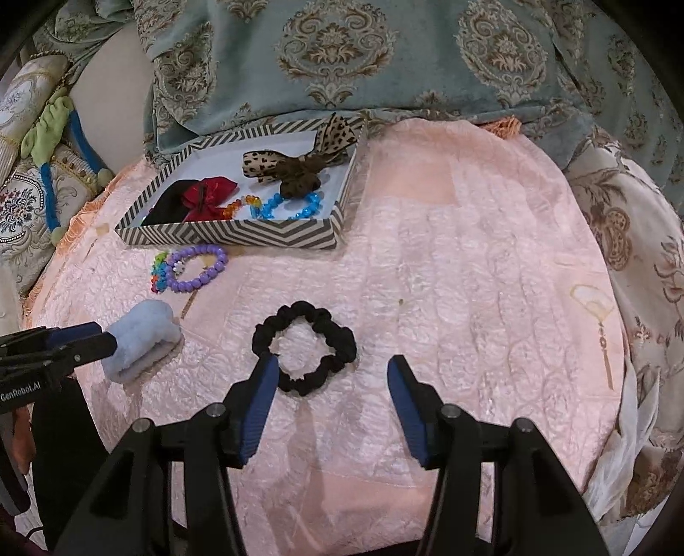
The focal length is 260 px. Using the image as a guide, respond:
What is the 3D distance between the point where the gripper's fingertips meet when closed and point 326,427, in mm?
46

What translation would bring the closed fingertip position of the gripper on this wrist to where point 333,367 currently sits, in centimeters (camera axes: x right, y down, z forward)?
(0.0, 0.9, 2.4)

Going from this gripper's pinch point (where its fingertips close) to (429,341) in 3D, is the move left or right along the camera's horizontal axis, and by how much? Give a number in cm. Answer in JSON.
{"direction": "right", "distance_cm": 6.4}

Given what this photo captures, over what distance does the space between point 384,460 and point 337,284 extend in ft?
0.434

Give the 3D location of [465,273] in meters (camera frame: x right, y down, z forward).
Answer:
(0.108, -0.015, 0.190)

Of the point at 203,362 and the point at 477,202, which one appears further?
the point at 477,202

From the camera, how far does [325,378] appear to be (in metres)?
0.151

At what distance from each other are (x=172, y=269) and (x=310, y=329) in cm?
17.2

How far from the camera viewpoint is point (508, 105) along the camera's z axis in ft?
0.960

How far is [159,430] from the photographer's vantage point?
66mm

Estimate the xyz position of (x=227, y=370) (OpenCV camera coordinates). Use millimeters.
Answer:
(-74, 56, 171)

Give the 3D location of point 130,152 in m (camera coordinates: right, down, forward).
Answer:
(-0.627, -0.436, 0.552)

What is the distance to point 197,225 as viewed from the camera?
0.229 metres

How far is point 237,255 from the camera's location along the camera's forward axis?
243mm

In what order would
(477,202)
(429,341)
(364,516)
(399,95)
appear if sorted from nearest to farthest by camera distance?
(364,516)
(429,341)
(477,202)
(399,95)

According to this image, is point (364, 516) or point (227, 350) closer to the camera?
point (364, 516)

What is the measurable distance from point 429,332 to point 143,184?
599 mm

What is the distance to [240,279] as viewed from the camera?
0.731ft

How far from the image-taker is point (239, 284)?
220 mm

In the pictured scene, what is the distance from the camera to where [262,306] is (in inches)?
7.93

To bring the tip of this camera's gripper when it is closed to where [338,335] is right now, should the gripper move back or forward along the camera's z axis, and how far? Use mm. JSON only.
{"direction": "forward", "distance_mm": 36}

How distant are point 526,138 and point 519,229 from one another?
0.250 m

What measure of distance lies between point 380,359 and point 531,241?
193 mm

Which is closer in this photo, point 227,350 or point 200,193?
point 227,350

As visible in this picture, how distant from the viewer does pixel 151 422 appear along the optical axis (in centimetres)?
6.4

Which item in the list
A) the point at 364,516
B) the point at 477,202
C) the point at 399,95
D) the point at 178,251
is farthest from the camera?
the point at 399,95

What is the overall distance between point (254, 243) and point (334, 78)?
335mm
